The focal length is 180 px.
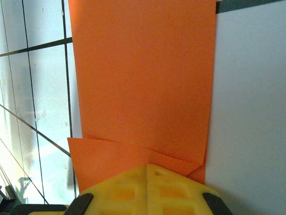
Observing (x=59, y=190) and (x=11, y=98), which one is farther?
(x=11, y=98)

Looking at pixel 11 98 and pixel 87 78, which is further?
pixel 11 98

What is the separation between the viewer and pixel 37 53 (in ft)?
0.610

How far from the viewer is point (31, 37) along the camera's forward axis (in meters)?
0.193

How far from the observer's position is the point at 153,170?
0.082 metres

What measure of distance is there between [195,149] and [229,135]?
15 mm

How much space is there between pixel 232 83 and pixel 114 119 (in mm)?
69

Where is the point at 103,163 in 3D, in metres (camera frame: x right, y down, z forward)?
(-0.028, 0.038, 0.122)

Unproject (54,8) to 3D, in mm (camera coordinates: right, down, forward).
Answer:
(-73, -83, 144)

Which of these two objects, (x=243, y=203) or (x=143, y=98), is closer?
(x=243, y=203)

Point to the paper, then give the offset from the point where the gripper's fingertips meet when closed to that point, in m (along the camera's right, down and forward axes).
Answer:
[143,76], offset (-0.002, -0.051, -0.005)

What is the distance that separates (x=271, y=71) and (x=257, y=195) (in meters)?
0.042

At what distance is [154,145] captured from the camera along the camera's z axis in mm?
90

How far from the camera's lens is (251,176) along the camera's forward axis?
0.061 m

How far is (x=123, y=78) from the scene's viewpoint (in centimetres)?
9.8

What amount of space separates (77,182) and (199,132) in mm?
136

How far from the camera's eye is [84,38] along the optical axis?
11.7 cm

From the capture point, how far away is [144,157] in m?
0.095
